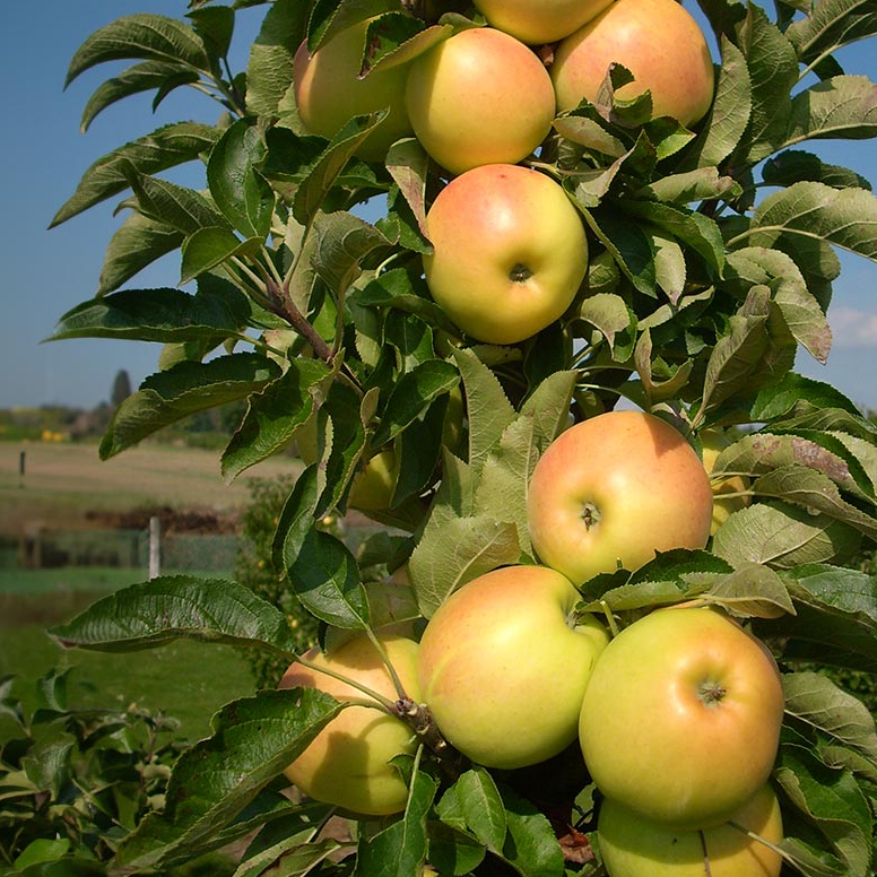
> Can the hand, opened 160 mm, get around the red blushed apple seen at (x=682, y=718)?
Yep.
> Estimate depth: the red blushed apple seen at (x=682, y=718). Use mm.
525 mm.
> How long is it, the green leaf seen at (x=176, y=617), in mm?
87 mm.
